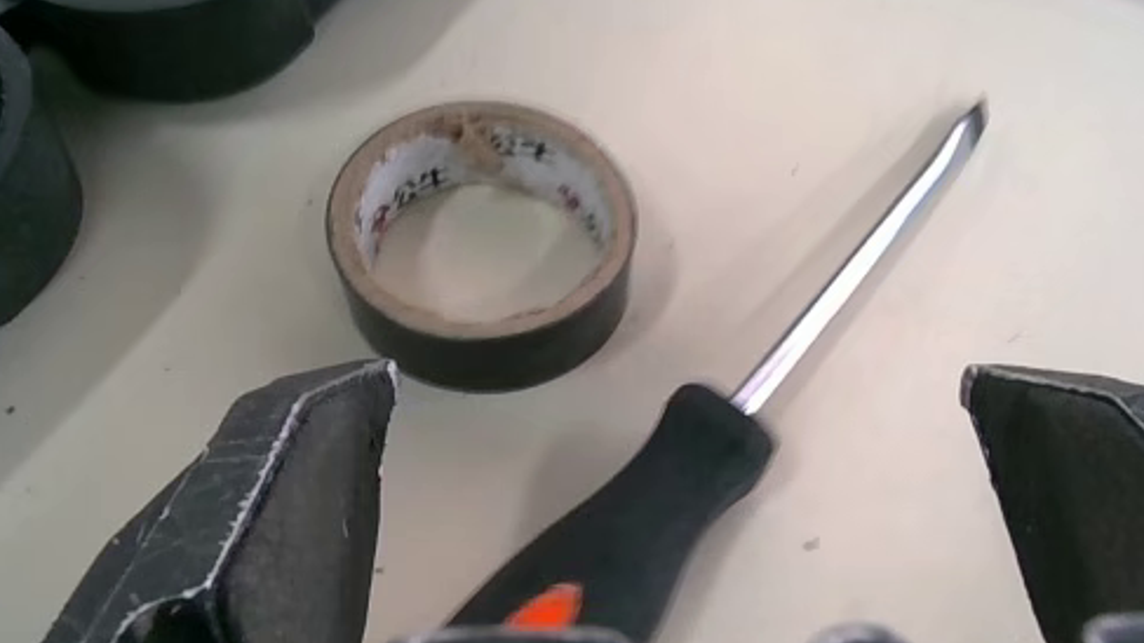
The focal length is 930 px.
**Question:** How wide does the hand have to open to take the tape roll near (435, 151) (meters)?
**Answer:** 0.05 meters

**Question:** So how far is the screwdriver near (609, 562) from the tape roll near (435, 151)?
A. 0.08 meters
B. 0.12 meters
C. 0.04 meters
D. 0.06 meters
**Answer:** A

